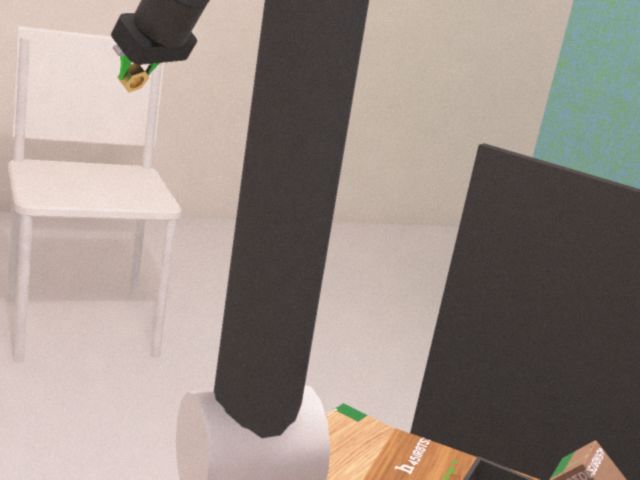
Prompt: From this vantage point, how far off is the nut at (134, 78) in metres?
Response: 1.05 m.

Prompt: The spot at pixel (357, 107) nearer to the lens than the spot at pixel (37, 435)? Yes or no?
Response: No.

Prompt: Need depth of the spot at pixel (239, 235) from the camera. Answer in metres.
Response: 0.59 m.

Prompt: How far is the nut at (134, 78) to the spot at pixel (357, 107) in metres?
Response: 2.79 m.

